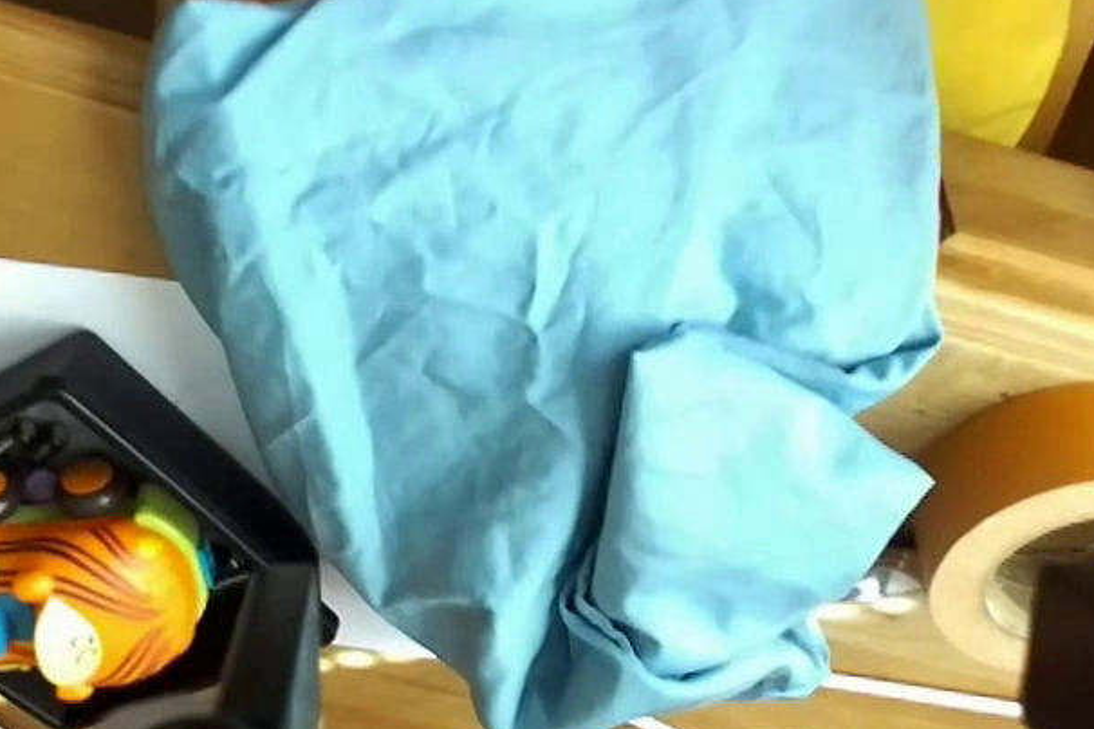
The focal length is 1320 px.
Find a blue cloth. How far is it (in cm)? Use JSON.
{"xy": [560, 240], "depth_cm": 41.0}
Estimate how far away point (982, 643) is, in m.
0.521
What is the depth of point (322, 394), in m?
0.442
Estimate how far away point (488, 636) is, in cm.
46.9
